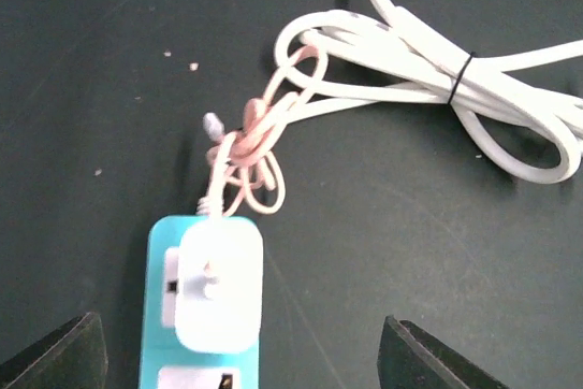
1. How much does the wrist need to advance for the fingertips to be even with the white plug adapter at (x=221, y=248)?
1.9 in
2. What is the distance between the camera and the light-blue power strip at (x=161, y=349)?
6.9 in
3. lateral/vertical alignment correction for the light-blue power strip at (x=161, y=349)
1.4 in left; 2.4 in down
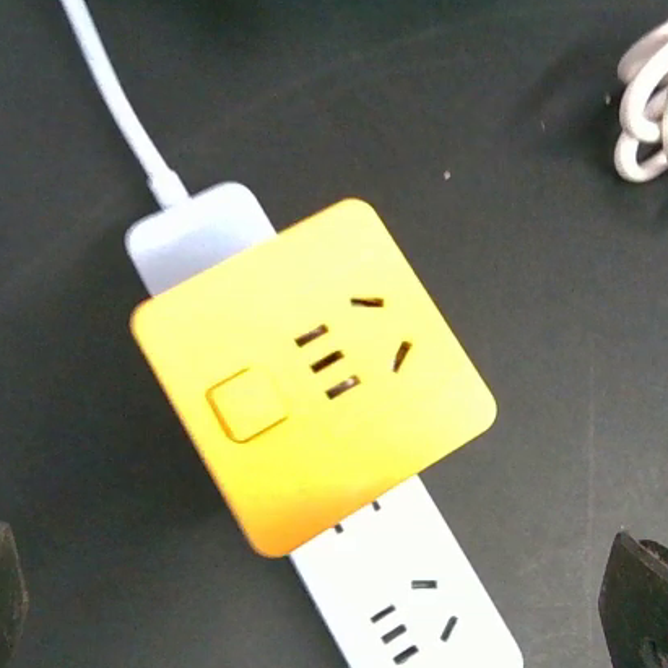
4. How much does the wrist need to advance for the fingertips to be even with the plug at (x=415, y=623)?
2.2 in
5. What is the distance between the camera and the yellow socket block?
5.2 in
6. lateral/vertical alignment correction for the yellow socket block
0.0 in right; 0.3 in up
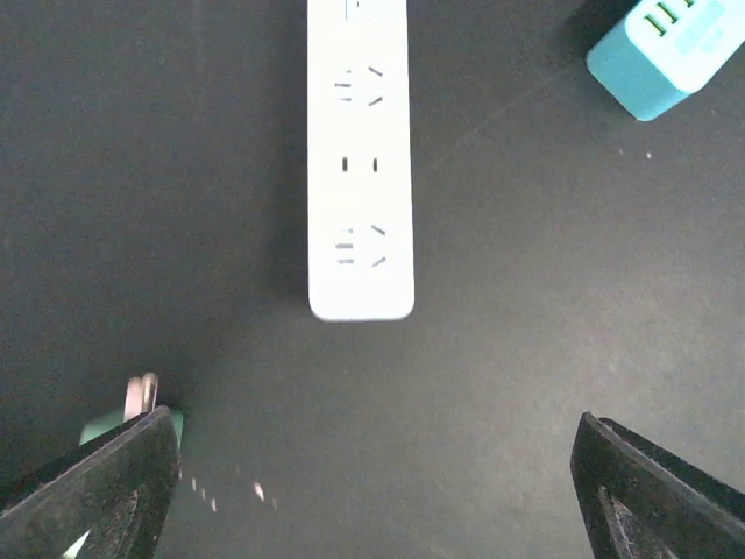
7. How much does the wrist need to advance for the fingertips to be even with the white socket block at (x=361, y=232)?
4.4 in
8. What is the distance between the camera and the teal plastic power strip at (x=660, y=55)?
8.3 in
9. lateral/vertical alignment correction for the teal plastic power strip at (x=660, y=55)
5.2 in right; 3.0 in up
